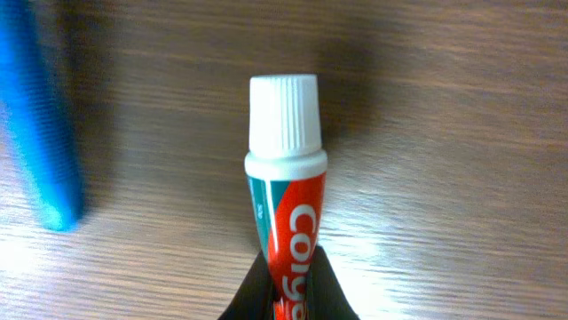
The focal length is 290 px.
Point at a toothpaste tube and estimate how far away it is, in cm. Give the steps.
Pixel: (287, 156)
Opposite edges: (252, 197), (322, 197)
Apparent span = 322 - 252 = 70 px
Actual span ~ 1.8 cm
Distance = focal length * actual span / apparent span = 290 * 1.8 / 70 = 7.5 cm
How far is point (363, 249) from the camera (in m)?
0.104
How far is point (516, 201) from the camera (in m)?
0.096
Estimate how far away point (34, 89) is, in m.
0.077
